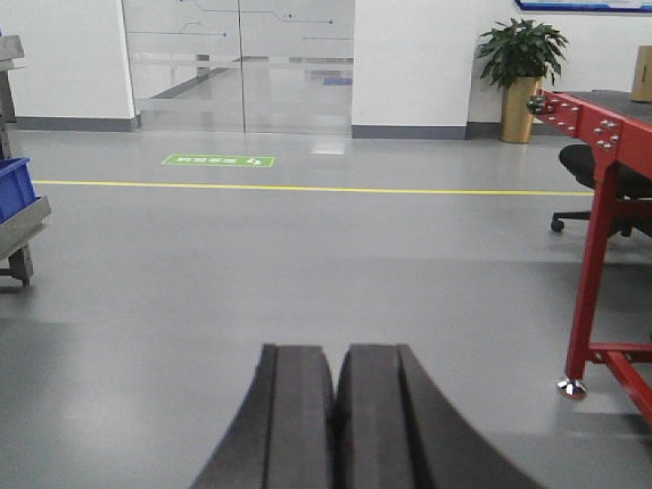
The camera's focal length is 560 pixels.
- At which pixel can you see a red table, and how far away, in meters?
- 609,127, 1.4 m
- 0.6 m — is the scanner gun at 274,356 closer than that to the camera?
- I can't see the scanner gun here.
